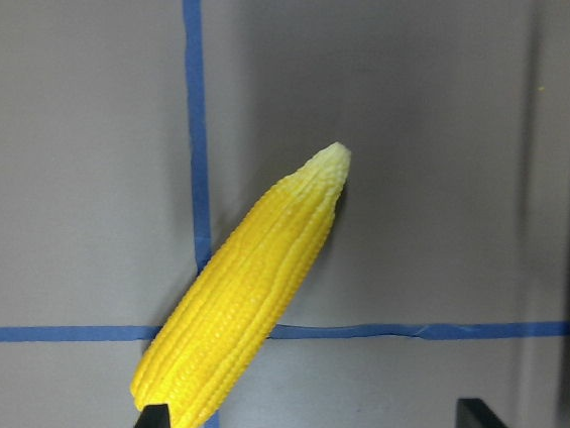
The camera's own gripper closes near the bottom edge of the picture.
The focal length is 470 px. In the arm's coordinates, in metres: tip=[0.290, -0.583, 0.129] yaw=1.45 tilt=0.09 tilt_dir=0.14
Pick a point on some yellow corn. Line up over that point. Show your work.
Yellow corn: at (245, 294)
Spot straight below the gripper: (291, 312)
Gap right in the picture ≈ -0.025 m
Gap up in the picture ≈ 0.015 m
Picture right, in the arm's axes = (cos(yaw), sin(yaw)) = (cos(1.45), sin(1.45)) = (0.121, 0.993)
Picture up, in the arm's axes = (-sin(yaw), cos(yaw)) = (-0.993, 0.121)
Move = gap right · picture right + gap up · picture up = -0.025 · (0.121, 0.993) + 0.015 · (-0.993, 0.121) = (-0.018, -0.023) m
New position = tip + move = (0.290, -0.583) + (-0.018, -0.023) = (0.272, -0.606) m
Length of the move = √((-0.018)² + (-0.023)²) = 0.029 m
Lined up already (within 0.02 m)? 0.029 ≥ 0.02, so no
